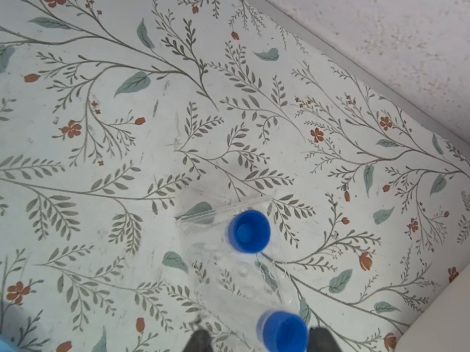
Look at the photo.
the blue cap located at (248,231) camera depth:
13 centimetres
